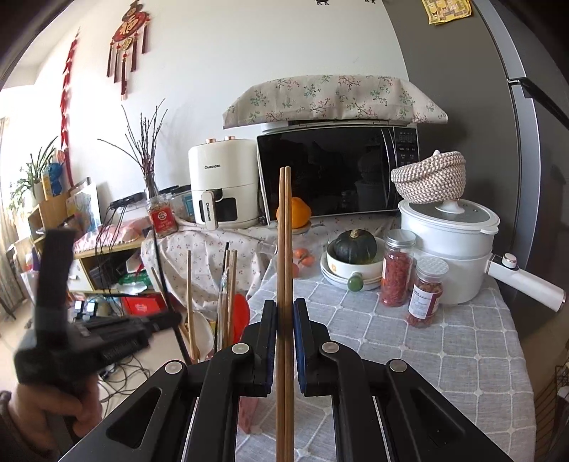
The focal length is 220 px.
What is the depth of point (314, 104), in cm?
44.8
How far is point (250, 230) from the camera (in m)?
0.655
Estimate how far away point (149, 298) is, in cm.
88.7
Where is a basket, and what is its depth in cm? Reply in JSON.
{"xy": [437, 178], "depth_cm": 31.2}
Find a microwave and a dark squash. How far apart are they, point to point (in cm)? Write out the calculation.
Microwave: at (342, 164), depth ≈ 53.4 cm
Dark squash: at (356, 246), depth ≈ 45.3 cm
Offset across the image ≈ 21.8 cm
Depth offset = 53.4 - 45.3 = 8.1 cm
Distance = sqrt(offset across the image^2 + depth offset^2) = sqrt(21.8^2 + 8.1^2) = 23.3 cm
